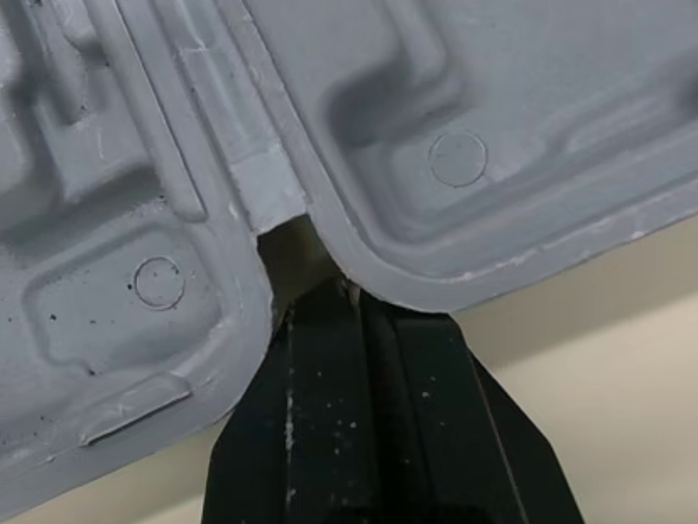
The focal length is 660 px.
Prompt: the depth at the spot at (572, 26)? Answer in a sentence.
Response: The camera is 9.5 centimetres from the spot at (572, 26).

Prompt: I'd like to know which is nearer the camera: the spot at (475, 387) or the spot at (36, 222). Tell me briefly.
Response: Should be the spot at (475, 387).

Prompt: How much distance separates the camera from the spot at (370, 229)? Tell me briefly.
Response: 8.3 centimetres or so.

